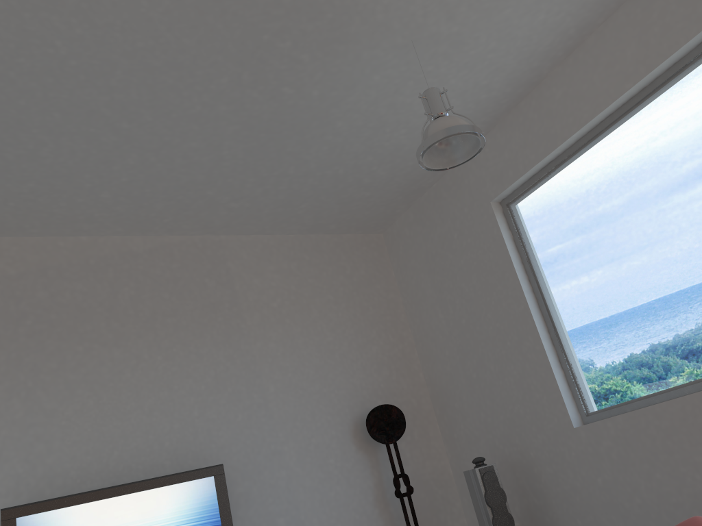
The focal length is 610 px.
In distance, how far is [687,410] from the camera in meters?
3.50

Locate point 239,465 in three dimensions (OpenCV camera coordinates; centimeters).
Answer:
(-83, 152, 456)

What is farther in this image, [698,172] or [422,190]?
[422,190]

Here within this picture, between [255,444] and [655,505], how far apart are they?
2.77m

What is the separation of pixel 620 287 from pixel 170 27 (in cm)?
315

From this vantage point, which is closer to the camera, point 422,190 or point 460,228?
point 460,228

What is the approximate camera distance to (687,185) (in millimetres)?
3595

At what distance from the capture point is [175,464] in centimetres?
436

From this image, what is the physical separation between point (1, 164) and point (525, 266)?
12.0 feet

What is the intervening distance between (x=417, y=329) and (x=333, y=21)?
319 cm

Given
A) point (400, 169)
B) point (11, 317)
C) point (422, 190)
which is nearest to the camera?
point (11, 317)

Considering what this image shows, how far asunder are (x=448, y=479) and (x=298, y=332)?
1.83 meters

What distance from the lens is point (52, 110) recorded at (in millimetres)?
3415

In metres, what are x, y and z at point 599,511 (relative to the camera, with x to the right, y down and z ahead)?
(1.65, 1.65, 4.04)

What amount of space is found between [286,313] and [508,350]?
1.89 metres

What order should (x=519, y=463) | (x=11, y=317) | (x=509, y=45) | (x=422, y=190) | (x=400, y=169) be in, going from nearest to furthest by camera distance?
(x=509, y=45) < (x=11, y=317) < (x=519, y=463) < (x=400, y=169) < (x=422, y=190)

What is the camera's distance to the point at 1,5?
8.95 ft

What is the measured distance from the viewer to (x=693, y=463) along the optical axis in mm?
3484

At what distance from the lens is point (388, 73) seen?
12.6ft

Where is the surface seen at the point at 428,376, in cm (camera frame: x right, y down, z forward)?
(72, 105, 560)

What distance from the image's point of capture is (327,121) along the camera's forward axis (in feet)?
13.6

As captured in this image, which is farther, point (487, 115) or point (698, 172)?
point (487, 115)

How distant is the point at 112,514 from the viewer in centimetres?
384
